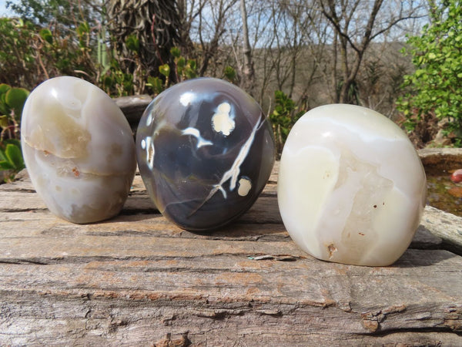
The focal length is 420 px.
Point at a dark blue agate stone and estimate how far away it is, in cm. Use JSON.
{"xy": [204, 152], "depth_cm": 28.2}
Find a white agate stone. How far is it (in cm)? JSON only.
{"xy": [350, 186], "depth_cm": 25.7}
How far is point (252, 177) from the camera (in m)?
0.295
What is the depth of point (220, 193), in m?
0.291
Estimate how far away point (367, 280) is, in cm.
26.1
